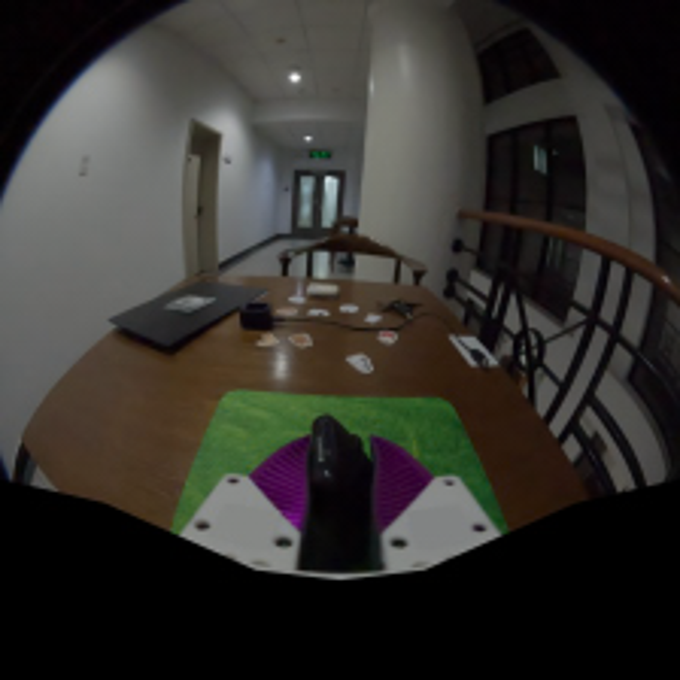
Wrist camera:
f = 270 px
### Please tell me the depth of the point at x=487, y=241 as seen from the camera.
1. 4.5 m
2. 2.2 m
1.

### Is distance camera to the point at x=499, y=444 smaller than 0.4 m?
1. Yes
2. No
1.

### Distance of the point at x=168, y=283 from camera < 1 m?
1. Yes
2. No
2.

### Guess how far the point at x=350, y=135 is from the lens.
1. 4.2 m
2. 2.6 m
1.

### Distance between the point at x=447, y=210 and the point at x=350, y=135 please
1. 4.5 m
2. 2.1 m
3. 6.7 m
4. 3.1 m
1.

